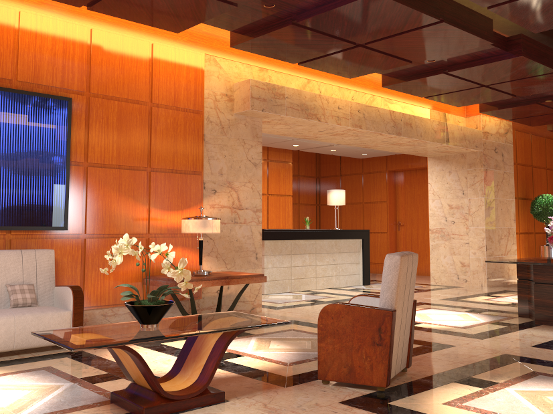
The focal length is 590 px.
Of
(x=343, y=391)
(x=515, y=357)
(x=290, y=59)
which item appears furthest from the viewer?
(x=290, y=59)

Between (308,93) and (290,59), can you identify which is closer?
(290,59)

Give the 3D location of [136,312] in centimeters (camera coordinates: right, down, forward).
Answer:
(-90, 68, 388)

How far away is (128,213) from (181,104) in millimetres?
1564

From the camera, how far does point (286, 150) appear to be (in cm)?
1411

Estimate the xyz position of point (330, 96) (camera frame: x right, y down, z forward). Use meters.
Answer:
(0.82, -1.68, 8.95)

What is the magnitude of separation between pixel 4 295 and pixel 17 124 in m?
1.74

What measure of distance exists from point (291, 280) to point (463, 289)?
339cm

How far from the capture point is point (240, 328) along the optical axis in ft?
12.9

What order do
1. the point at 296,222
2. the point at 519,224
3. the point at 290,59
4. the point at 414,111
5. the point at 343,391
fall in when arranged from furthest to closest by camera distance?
1. the point at 296,222
2. the point at 519,224
3. the point at 414,111
4. the point at 290,59
5. the point at 343,391

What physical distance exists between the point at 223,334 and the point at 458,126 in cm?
860

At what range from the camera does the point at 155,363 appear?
16.8ft

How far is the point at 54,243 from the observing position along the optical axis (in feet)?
20.9

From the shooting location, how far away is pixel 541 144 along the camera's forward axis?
48.0ft

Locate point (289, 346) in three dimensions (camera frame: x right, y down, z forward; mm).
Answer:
(127, 1358, 5847)

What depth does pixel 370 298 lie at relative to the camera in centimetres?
489

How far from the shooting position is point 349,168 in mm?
16358

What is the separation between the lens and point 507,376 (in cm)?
467

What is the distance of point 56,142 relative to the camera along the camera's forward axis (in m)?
6.35

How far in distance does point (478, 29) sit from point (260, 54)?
2.54 meters

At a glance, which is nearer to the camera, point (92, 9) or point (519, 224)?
point (92, 9)

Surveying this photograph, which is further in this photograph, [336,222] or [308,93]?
[336,222]

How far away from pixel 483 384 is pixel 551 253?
9849mm
